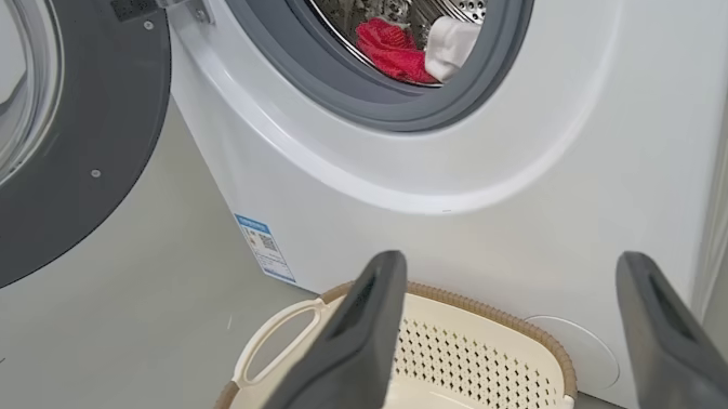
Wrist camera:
Query: What's the spatial distance between pixel (619, 386) and pixel (76, 383)? Report lengths in cm. Format: JSON
Result: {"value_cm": 73.4}
Query: What's the spatial distance between pixel (675, 392) and pixel (631, 24)? Report lengths in cm. Format: JSON
Result: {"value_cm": 29.3}
Query: What's the spatial distance between pixel (92, 196) and pixel (232, 333)? Report lengths in cm. Format: JSON
Result: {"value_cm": 30.5}
Query: If I'm looking through this camera, how far away is pixel (92, 196)? Report lengths in cm. Format: JSON
Result: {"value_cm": 60.9}
Query: Compute the depth of pixel (76, 383) in camera coordinates. Report lengths in cm. Format: JSON
Result: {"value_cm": 83.2}
